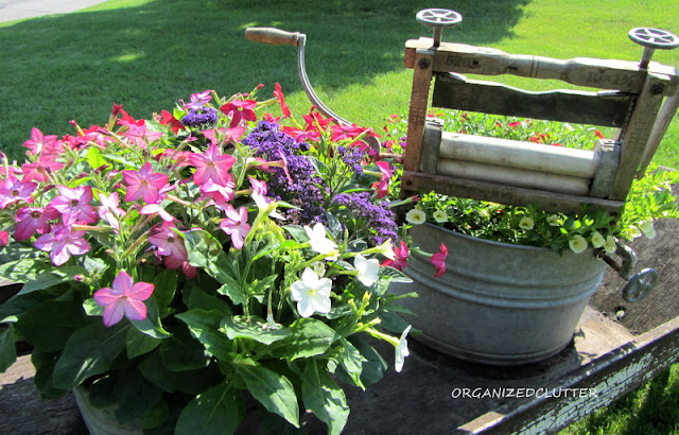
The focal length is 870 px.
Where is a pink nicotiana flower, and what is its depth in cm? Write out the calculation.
Location: (123, 299)
Opposite edges: (104, 308), (153, 285)
Size in pixels = √((153 − 104)² + (308 − 285)²) = 54 px
True size ≈ 6.1 cm
Distance = focal length × true size / size in pixels = 870 × 6.1 / 54 = 98.3 cm
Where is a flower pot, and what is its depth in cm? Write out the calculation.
Location: (497, 298)
Opposite edges: (390, 290), (588, 300)
Size in pixels = √((588 − 390)² + (300 − 290)²) = 198 px
True size ≈ 32.9 cm
Distance = focal length × true size / size in pixels = 870 × 32.9 / 198 = 144.6 cm
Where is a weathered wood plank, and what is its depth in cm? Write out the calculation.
Location: (541, 66)
Opposite edges: (407, 51), (677, 81)
Size in pixels = √((677 − 407)² + (81 − 51)²) = 272 px
True size ≈ 40.4 cm
Distance = focal length × true size / size in pixels = 870 × 40.4 / 272 = 129.2 cm
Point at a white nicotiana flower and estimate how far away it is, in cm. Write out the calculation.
Location: (311, 294)
Opposite edges: (308, 267), (313, 313)
Size in pixels = √((313 − 308)² + (313 − 267)²) = 46 px
True size ≈ 5.4 cm
Distance = focal length × true size / size in pixels = 870 × 5.4 / 46 = 102.1 cm
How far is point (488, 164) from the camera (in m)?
1.358
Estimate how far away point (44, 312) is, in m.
1.111
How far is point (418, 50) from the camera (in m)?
1.306
